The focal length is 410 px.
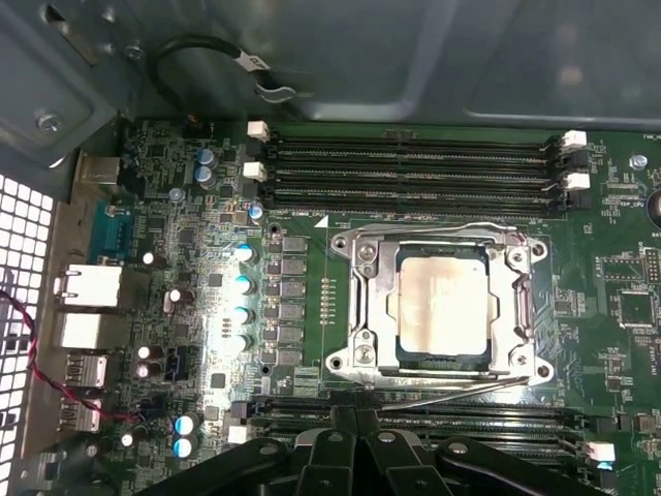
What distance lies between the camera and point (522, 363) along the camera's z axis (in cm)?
18.3

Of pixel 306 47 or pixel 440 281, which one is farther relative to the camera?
pixel 440 281

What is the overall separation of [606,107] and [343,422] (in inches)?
7.34

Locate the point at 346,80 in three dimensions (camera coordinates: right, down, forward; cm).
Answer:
(0.7, -7.8, 18.3)

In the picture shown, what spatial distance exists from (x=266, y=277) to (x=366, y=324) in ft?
0.172

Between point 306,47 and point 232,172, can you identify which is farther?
point 232,172

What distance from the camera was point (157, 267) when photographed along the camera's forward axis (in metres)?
0.195

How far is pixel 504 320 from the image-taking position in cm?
18.5

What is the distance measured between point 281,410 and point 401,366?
58 mm

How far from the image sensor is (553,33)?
14.5 centimetres

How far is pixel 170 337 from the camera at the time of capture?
0.635 ft

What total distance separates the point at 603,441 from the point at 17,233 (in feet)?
0.799

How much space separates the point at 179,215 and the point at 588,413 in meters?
0.215

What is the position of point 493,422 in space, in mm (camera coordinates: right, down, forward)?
(73, 76, 182)

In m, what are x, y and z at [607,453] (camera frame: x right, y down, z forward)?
(0.113, 0.081, 0.164)

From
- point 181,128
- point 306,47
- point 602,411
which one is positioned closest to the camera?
point 306,47

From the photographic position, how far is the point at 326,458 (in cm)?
10.3

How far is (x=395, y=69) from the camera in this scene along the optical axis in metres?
0.173

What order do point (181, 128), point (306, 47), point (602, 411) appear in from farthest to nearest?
1. point (181, 128)
2. point (602, 411)
3. point (306, 47)

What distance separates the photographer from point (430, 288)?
18.7 centimetres

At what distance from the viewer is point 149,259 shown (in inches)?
7.36

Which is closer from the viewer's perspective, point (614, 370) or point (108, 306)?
point (108, 306)

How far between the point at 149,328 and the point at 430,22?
17.7 centimetres
